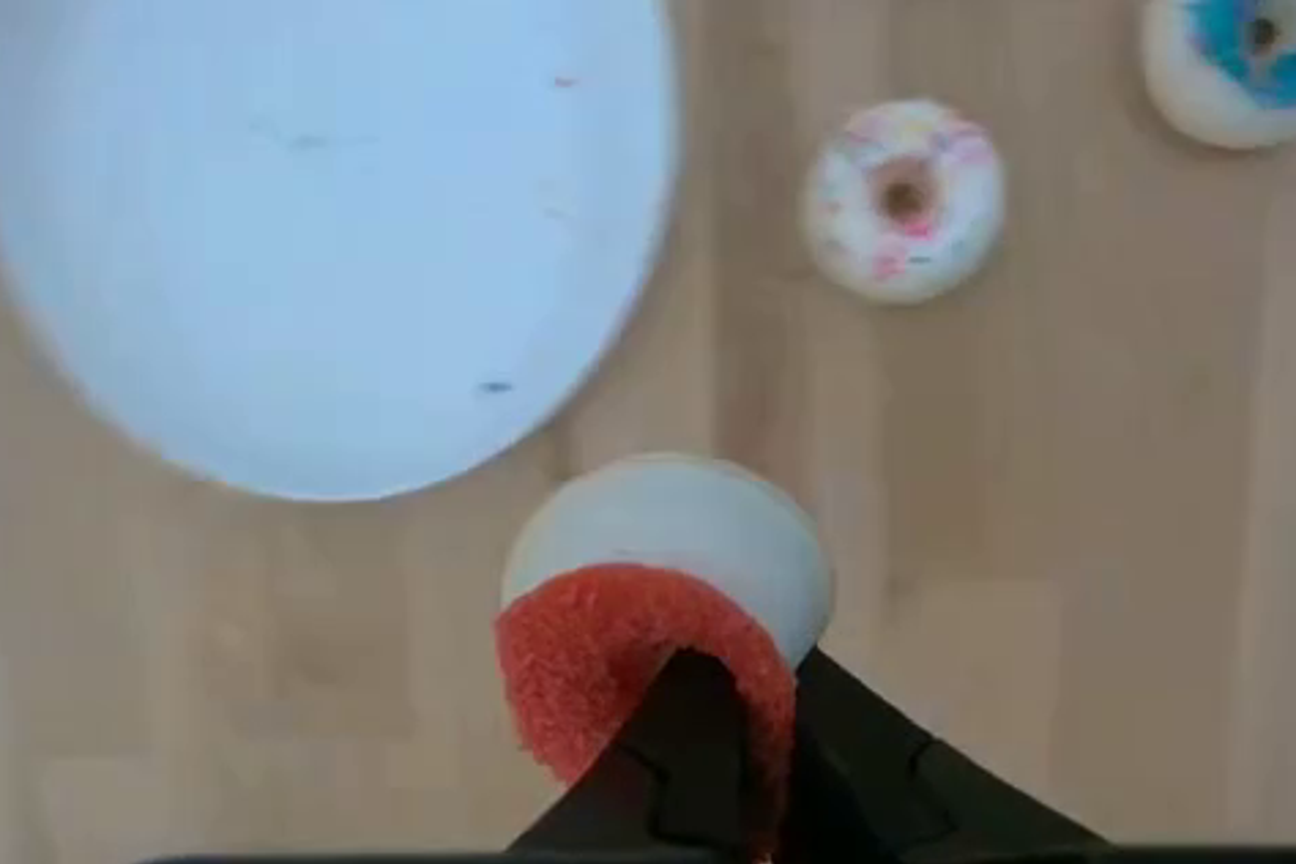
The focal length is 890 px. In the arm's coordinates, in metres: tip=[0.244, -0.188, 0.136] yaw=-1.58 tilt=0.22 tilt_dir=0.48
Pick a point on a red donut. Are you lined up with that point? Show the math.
Red donut: pixel (619, 657)
Where the gripper would land: (741, 488)
Gap right in the picture ≈ -0.012 m
Gap up in the picture ≈ 0.005 m (as if seen from straight overhead; perspective puts the point's pixel below the landing spot)
Picture right, in the arm's axes = (cos(yaw), sin(yaw)) = (cos(-1.58), sin(-1.58)) = (-0.009, -1.000)
Picture up, in the arm's axes = (-sin(yaw), cos(yaw)) = (1.000, -0.009)
Move = gap right * picture right + gap up * picture up = -0.012 * (-0.009, -1.000) + 0.005 * (1.000, -0.009) = (0.005, 0.012) m
Target = tip + move = (0.244, -0.188) + (0.005, 0.012) = (0.249, -0.176) m
Length of the move = sqrt(0.005^2 + 0.012^2) = 0.013 m
Lined up (within 0.02 m)? 0.013 < 0.02, so yes
